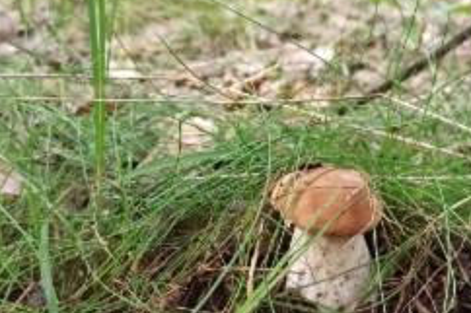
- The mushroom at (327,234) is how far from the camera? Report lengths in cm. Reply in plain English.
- The mushroom at (327,234) has a depth from the camera of 54.0 centimetres.
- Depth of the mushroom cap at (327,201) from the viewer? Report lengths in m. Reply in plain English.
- The mushroom cap at (327,201) sits 0.532 metres from the camera.
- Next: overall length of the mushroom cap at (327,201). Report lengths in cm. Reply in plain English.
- At its longest, the mushroom cap at (327,201) measures roughly 5.8 centimetres.
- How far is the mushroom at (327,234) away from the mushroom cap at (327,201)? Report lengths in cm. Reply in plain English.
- The real-world distance between the mushroom at (327,234) and the mushroom cap at (327,201) is approximately 1.9 centimetres.
